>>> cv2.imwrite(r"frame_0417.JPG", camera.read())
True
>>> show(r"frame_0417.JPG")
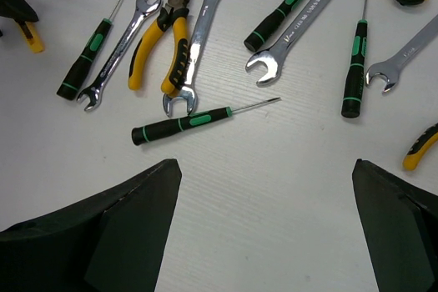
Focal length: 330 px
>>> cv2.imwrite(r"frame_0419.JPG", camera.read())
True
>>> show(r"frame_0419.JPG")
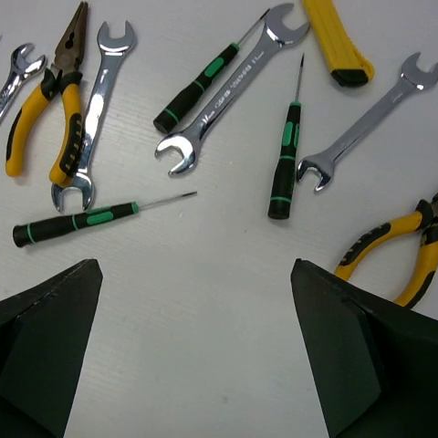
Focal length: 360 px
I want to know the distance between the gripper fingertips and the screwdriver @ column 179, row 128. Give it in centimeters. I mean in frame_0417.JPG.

18.2

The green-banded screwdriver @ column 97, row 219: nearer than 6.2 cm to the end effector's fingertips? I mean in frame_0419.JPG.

No

